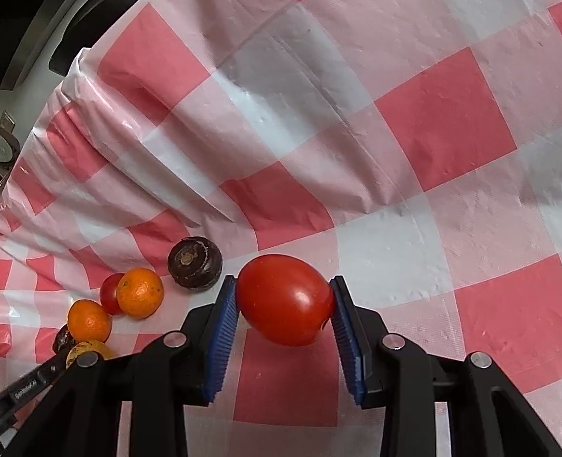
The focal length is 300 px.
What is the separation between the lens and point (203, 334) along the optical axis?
0.281 feet

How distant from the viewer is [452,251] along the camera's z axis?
127 mm

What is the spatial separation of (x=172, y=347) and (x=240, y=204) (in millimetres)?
127

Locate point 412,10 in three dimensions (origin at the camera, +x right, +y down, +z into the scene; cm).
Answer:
(5.7, -9.2, 9.2)

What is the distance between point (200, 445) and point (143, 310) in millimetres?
117

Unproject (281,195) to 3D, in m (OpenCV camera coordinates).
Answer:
(0.000, -0.019, 0.171)

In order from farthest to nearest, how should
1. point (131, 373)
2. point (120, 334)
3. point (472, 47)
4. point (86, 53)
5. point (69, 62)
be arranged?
point (69, 62) → point (120, 334) → point (86, 53) → point (472, 47) → point (131, 373)

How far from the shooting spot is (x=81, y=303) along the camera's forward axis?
22.3 centimetres

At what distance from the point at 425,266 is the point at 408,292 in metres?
0.016

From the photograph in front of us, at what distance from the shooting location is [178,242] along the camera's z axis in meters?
0.212

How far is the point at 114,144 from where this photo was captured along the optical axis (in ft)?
0.527

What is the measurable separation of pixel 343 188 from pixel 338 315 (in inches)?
3.00

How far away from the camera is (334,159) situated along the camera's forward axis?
5.80 inches

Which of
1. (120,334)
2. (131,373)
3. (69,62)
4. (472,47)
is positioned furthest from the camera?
(69,62)

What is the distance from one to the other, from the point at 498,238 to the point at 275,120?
12.4 cm

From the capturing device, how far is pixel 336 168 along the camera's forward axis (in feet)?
0.492

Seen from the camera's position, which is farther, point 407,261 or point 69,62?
point 69,62

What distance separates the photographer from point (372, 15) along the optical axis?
0.097 m

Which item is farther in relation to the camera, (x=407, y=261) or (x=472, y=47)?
(x=407, y=261)

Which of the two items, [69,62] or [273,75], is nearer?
[273,75]

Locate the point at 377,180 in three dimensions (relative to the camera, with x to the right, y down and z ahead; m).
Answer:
(0.051, -0.025, 0.149)

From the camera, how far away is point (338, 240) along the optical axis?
0.557 feet

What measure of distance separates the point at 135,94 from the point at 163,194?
0.075 metres
